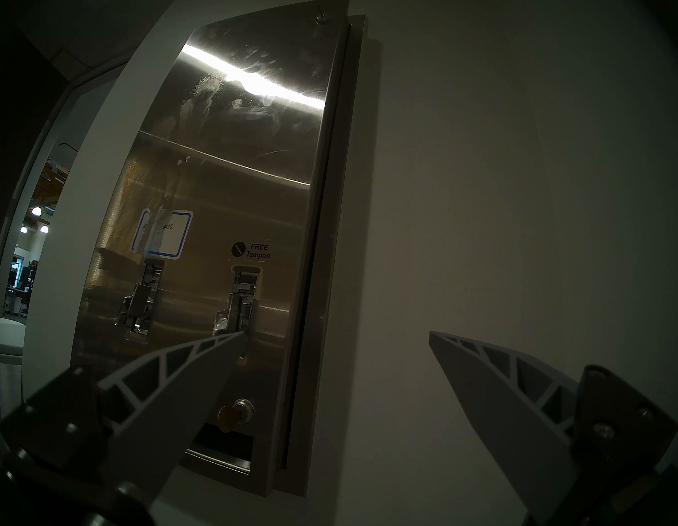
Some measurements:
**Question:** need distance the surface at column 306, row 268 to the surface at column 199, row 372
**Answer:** 8.1 in

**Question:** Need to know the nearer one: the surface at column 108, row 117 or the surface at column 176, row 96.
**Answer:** the surface at column 176, row 96

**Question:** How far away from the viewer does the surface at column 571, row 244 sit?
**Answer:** 10.8 in

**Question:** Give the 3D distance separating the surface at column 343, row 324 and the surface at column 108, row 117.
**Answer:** 26.6 in

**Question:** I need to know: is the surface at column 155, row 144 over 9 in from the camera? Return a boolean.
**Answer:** true

